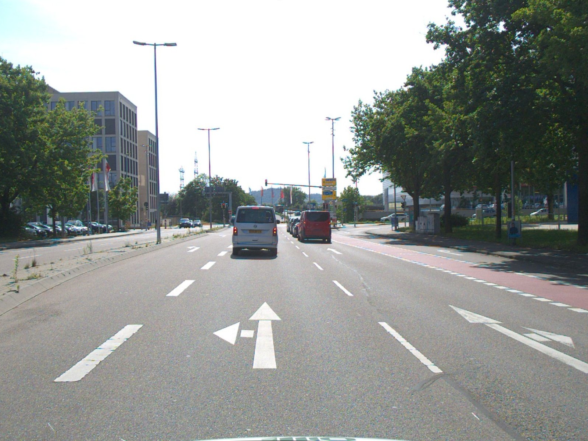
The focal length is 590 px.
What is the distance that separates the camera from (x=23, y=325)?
8.11 meters

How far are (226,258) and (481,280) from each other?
965 cm

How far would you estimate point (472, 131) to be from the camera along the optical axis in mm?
24186

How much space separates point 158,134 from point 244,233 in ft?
37.8

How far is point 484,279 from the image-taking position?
1527 cm

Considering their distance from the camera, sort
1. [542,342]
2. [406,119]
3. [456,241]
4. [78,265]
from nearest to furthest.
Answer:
[542,342] → [78,265] → [456,241] → [406,119]

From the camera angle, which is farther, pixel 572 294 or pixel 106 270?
pixel 106 270

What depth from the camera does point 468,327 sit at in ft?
27.6

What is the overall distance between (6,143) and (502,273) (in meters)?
27.3

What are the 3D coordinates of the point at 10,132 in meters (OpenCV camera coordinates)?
(-15.19, -4.50, 31.40)

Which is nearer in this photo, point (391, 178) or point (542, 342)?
point (542, 342)

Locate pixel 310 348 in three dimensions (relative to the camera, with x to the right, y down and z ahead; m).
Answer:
(0.20, 1.43, 6.98)

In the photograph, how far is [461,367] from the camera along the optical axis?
20.2 ft

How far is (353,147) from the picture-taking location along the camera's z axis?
200ft

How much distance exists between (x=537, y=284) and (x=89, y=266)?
11.7m

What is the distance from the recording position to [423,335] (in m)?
7.87

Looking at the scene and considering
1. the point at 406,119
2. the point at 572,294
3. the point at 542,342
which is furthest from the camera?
the point at 406,119

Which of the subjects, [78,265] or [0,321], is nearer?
[0,321]

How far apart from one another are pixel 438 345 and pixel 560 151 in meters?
24.8

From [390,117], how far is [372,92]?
15.3m

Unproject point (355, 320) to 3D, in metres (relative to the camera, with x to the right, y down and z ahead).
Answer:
(0.93, 1.43, 8.97)

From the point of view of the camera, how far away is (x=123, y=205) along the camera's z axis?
255 ft

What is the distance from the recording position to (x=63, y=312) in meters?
9.29
